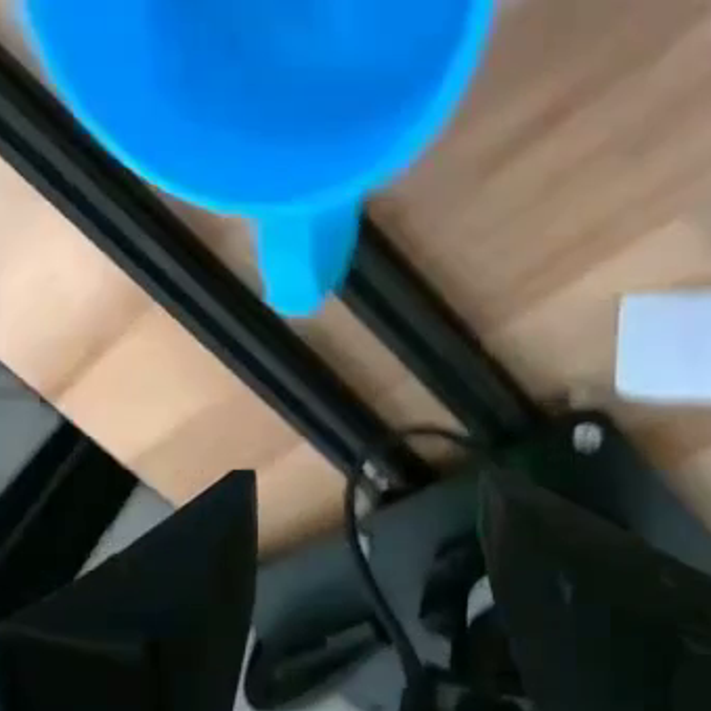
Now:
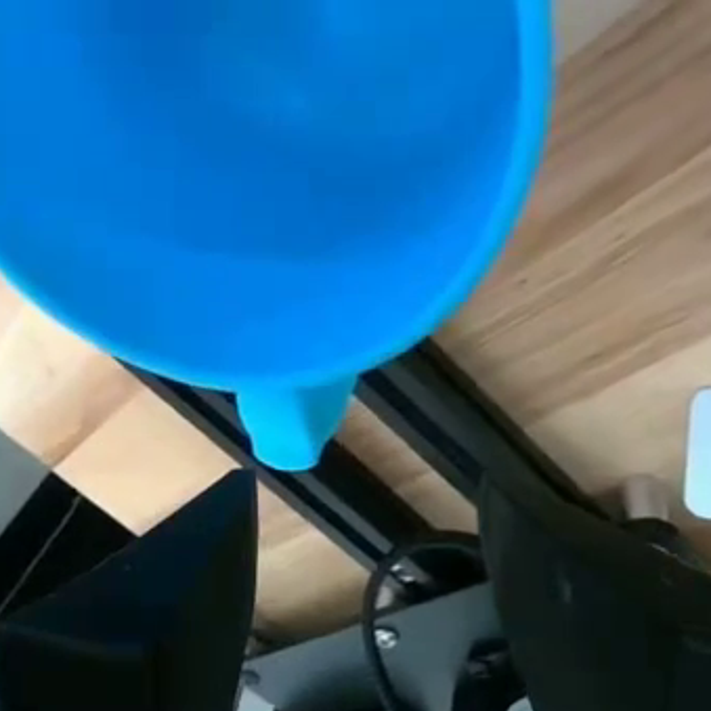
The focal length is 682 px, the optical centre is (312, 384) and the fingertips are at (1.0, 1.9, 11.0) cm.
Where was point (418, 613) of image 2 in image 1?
[389, 515]
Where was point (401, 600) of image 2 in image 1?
[374, 505]
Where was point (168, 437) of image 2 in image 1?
[167, 360]
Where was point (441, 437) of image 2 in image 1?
[418, 342]
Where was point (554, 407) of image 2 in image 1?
[507, 318]
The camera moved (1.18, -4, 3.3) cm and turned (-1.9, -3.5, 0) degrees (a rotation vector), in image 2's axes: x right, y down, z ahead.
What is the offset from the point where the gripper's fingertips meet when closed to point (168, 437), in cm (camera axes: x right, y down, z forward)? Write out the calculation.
Match in image 1: (167, 360)
Lens distortion: small
With the camera's turn undone = (167, 360) rotated by (1.9, 3.5, 0) degrees = (210, 338)
Disparity in y = 338 - 437 = -99 px
Pixels from centre = 338 - 384 = -46 px
Depth = (focal length * move down - pixels from centre * move ahead) / disparity = (682 * (-4) - (-46) * 3.3) / (-99) = (-2728 - (-151.8)) / (-99) = -2576.2 / (-99) = 26.0 cm
Right of the camera = (x - centre x) * depth / focal length = (168 - 312) * 26.0 / 682 = -5.5 cm
Down from the camera = (y - centre y) * depth / focal length = (437 - 384) * 26.0 / 682 = 2.0 cm
From the fingertips = (right, down, depth) - fingertips = (-5.5, 2.0, 26.0) - (1.0, 1.9, 11.0) = (-6.5, 0.1, 15.0) cm
Would the fingertips close on that exact spot? no
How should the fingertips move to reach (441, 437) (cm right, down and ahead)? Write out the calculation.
Match in image 1: (418, 342)
Lens distortion: small
With the camera's turn undone = (418, 342) rotated by (1.9, 3.5, 0) degrees = (461, 319)
Disparity in y = 319 - 437 = -118 px
Pixels from centre = 319 - 384 = -65 px
Depth = (focal length * move down - pixels from centre * move ahead) / disparity = (682 * (-4) - (-65) * 3.3) / (-118) = (-2728 - (-214.5)) / (-118) = -2513.5 / (-118) = 21.3 cm
Right of the camera = (x - centre x) * depth / focal length = (441 - 312) * 21.3 / 682 = 4.0 cm
Down from the camera = (y - centre y) * depth / focal length = (437 - 384) * 21.3 / 682 = 1.7 cm
From the fingertips = (right, down, depth) - fingertips = (4.0, 1.7, 21.3) - (1.0, 1.9, 11.0) = (3.0, -0.2, 10.3) cm
Would the fingertips close on that exact spot? no
